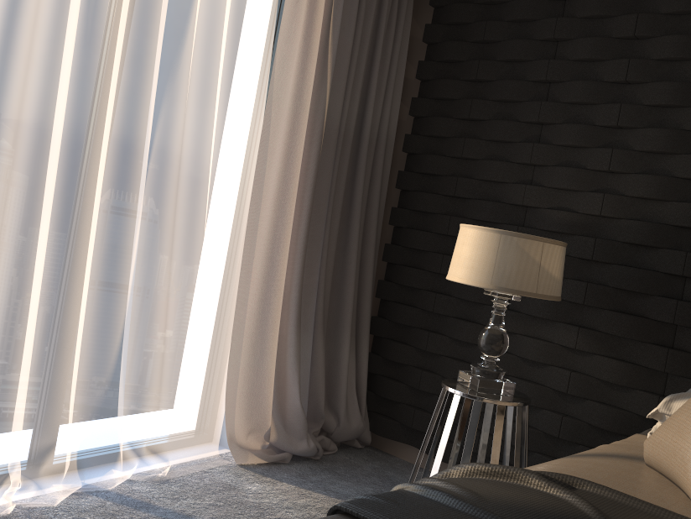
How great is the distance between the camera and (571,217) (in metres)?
3.24

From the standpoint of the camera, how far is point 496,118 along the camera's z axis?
11.8 feet

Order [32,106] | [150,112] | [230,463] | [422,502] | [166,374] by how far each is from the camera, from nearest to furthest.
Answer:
[422,502] → [32,106] → [150,112] → [166,374] → [230,463]

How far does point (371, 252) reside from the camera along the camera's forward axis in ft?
12.9

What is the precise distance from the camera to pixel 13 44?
2.32 metres

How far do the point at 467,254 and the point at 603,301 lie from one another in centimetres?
76

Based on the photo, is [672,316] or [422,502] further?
[672,316]

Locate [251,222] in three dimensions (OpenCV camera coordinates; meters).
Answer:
(-0.41, -0.16, 3.29)

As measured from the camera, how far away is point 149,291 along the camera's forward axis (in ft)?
9.64

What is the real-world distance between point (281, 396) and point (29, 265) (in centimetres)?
143

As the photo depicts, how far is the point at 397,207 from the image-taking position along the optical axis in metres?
3.95

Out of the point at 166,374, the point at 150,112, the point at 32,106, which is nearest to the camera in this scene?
the point at 32,106

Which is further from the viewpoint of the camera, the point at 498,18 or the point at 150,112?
the point at 498,18

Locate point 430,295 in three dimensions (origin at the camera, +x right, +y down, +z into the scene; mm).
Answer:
(434, 182, 3736)

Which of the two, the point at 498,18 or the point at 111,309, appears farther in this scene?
the point at 498,18

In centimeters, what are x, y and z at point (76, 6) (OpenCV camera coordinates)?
(-84, -80, 242)

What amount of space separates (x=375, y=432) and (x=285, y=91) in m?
1.81

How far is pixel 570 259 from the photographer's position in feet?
10.6

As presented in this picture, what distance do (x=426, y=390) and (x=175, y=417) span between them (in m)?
1.23

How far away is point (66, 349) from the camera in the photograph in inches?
103

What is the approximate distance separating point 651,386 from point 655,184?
843mm

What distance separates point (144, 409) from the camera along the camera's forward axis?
301 centimetres

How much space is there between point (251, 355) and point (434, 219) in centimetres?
115
